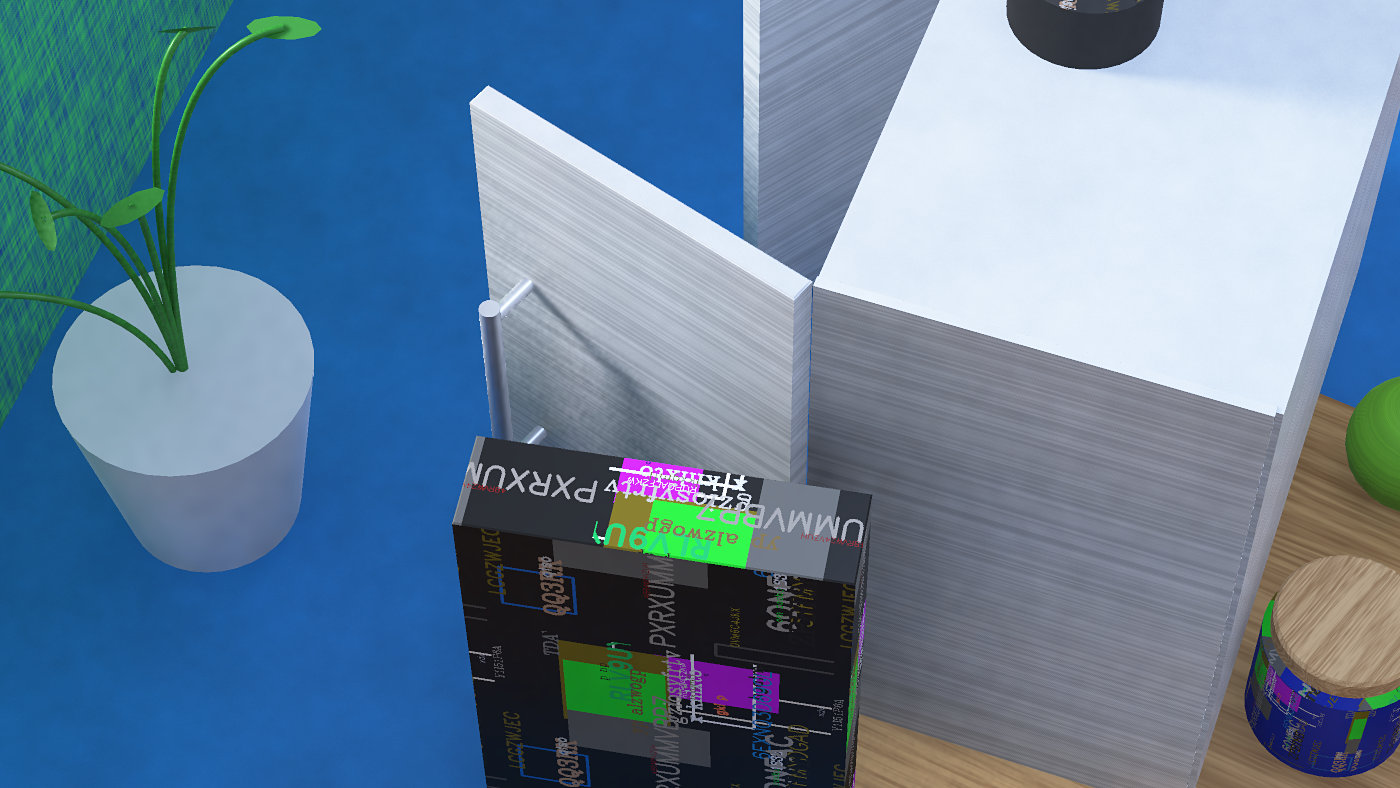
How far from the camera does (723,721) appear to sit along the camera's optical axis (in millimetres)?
1593

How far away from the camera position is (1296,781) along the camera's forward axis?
172.9 cm

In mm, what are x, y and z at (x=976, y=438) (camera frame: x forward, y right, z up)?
(1511, 132, -21)

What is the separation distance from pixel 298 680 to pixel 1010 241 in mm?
527

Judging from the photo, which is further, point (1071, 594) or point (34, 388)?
point (34, 388)

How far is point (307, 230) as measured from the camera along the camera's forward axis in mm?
1962

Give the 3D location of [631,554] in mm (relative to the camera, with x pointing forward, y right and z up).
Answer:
(1483, -32, -75)

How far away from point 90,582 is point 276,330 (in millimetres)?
192

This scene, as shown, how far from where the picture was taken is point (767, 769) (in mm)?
1625

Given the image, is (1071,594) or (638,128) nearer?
(1071,594)

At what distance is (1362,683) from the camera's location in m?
1.65

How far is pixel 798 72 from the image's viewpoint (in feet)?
5.75

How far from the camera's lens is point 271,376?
1737 millimetres

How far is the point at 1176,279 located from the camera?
146.3 centimetres

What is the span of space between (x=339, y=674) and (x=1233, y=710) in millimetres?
497

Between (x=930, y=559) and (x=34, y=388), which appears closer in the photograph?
(x=930, y=559)

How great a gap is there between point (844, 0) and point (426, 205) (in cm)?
35.9
